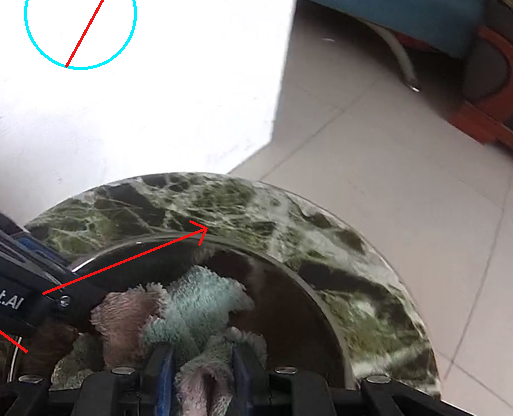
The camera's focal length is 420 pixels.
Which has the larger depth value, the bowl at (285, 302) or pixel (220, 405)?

bowl at (285, 302)

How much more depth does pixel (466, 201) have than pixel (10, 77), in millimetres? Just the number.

727

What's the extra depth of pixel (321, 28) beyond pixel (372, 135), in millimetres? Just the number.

541

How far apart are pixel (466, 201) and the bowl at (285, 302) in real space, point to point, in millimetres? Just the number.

1171

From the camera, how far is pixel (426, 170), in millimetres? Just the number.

1210

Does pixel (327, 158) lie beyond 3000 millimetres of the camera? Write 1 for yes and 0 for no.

0

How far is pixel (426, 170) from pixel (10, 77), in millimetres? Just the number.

1127

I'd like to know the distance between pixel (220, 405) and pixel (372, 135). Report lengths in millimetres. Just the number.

1257

